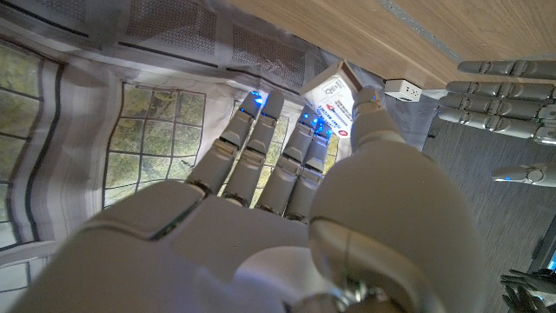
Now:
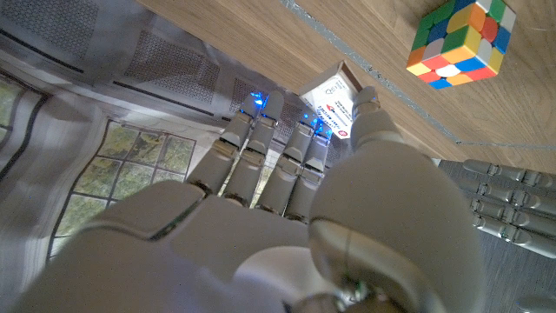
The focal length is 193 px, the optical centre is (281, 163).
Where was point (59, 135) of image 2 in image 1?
[84, 101]
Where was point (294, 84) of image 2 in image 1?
[293, 24]
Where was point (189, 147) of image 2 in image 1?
[201, 100]
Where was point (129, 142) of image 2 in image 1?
[146, 101]
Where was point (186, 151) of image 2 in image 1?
[199, 105]
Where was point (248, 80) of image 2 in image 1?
[246, 25]
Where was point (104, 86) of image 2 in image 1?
[111, 48]
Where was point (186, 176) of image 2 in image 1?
[202, 128]
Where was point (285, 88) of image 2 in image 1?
[284, 29]
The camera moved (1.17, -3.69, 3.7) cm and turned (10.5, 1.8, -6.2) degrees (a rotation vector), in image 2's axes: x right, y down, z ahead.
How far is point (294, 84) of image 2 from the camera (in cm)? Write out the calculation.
In image 1: (293, 24)
Lens distortion: small, but non-square pixels can throw off triangulation
Depth ≈ 51.5 cm
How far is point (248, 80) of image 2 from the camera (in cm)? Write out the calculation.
In image 1: (246, 25)
Lens distortion: small, but non-square pixels can throw off triangulation
Depth ≈ 50.7 cm
